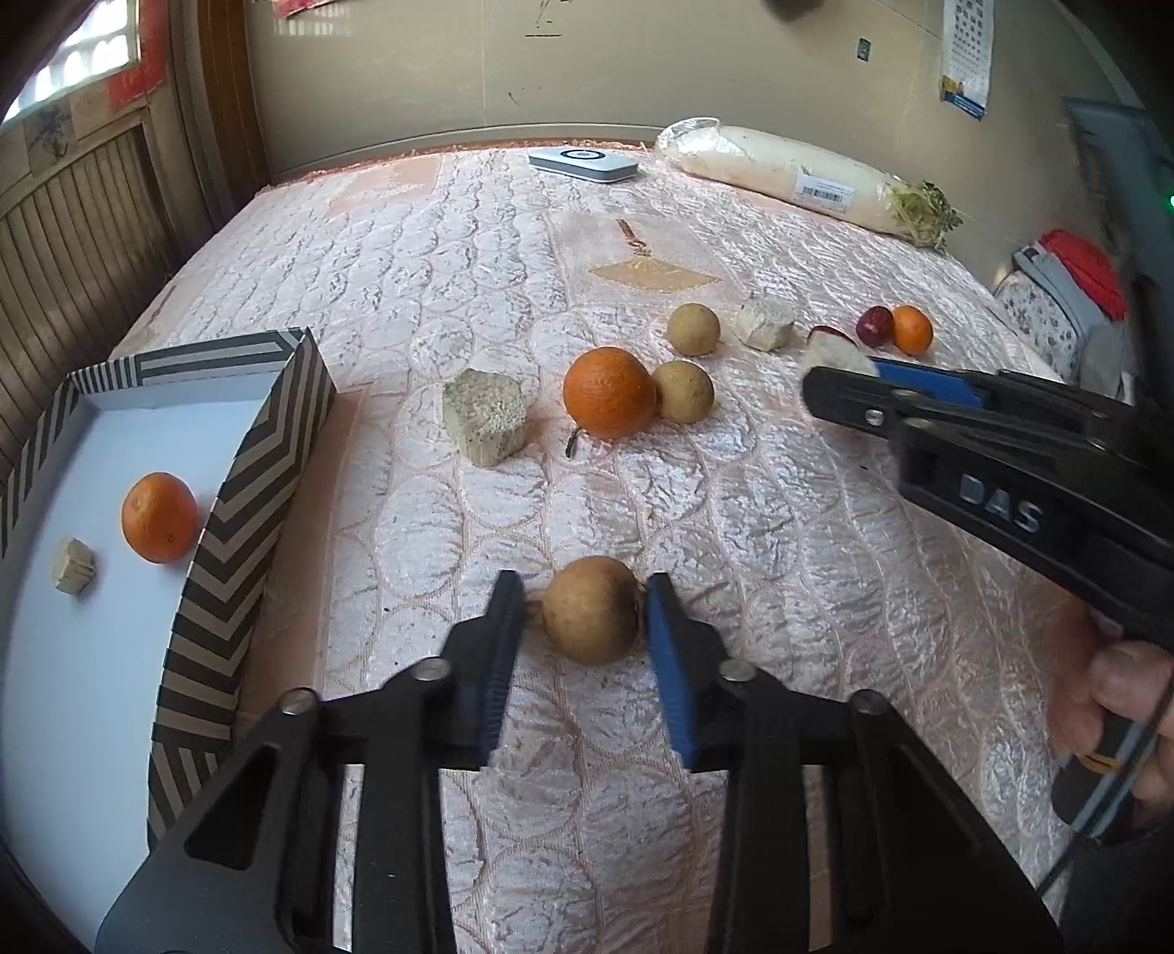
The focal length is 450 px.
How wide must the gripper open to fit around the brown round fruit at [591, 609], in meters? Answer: approximately 0.03m
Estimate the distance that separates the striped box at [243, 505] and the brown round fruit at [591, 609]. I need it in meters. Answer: approximately 0.11m
